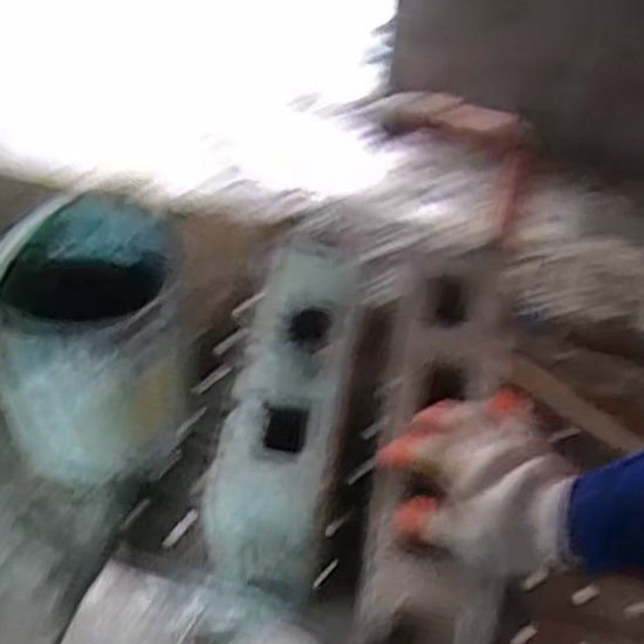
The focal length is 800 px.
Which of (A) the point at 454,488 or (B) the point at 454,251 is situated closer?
(A) the point at 454,488

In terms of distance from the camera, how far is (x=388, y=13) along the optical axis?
2.158m

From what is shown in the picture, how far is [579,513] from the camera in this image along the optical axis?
51.3 cm

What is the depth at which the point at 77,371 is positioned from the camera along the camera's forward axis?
682 mm

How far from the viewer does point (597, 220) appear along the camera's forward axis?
1.941 metres

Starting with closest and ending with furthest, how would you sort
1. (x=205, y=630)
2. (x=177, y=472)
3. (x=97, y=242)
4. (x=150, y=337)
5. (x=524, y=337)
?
(x=150, y=337)
(x=97, y=242)
(x=177, y=472)
(x=205, y=630)
(x=524, y=337)

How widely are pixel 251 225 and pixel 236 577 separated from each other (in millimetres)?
1114

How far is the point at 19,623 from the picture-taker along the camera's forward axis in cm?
68.1

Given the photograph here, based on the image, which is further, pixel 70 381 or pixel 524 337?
pixel 524 337

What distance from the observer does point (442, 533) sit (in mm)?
562

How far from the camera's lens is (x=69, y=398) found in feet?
2.310

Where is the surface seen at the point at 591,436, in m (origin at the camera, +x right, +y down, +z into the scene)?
(0.298, 0.127, 0.867)

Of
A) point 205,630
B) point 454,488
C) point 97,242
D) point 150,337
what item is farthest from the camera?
point 205,630

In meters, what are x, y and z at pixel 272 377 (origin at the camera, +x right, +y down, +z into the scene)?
(-0.045, 0.050, 0.727)

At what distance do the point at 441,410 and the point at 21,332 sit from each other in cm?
34.5

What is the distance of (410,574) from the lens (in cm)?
55.0

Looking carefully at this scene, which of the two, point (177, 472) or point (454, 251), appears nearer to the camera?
point (177, 472)

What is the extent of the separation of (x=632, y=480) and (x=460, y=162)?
1.500m

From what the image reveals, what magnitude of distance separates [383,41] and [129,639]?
157.0 cm

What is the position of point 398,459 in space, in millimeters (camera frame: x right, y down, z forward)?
(59, 105, 605)

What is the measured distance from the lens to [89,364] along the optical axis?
2.212 ft

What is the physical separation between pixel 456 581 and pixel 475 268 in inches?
50.54

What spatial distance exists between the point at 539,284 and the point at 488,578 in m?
1.243
